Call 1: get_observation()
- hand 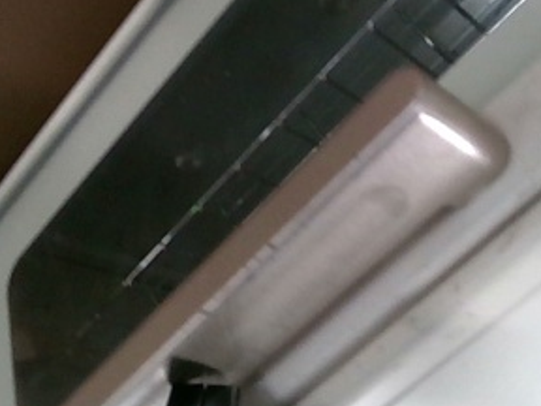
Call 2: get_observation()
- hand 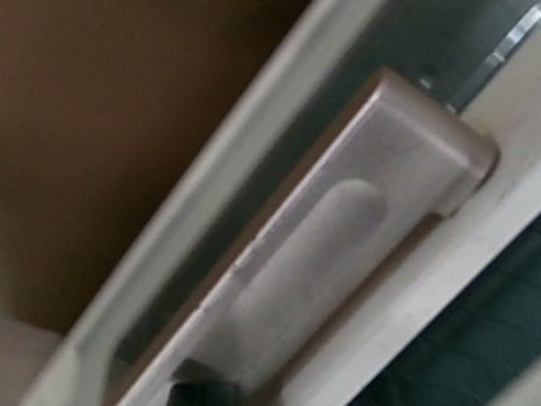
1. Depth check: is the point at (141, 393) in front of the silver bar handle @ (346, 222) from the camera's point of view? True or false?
False.
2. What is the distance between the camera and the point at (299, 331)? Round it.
19 centimeters.
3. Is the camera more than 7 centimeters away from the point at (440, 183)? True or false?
True.
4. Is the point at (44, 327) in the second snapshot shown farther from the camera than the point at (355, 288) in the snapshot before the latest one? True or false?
True.
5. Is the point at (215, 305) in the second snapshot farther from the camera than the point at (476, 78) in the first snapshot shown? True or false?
True.
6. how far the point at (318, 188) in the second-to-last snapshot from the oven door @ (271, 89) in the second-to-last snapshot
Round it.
14 centimeters.
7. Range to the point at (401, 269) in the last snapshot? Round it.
18 centimeters.
